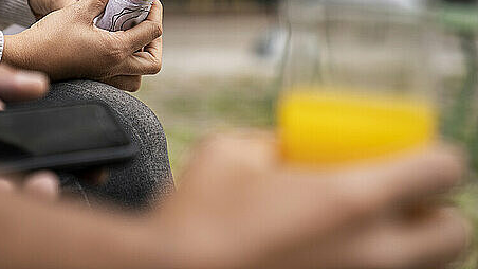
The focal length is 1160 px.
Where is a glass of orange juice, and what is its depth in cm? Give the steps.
Location: (355, 84)
Endpoints: (290, 160), (417, 12)
Apparent span = √((417 − 290)² + (160 − 12)²) = 195 px
True span ≈ 10.6 cm
Distance from the camera = focal length × true span / apparent span = 1160 × 10.6 / 195 = 63.1 cm
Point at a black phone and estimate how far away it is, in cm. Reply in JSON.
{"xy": [35, 139], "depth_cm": 70.6}
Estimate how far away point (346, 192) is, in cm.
56.0
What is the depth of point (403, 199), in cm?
57.0
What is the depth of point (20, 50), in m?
0.91
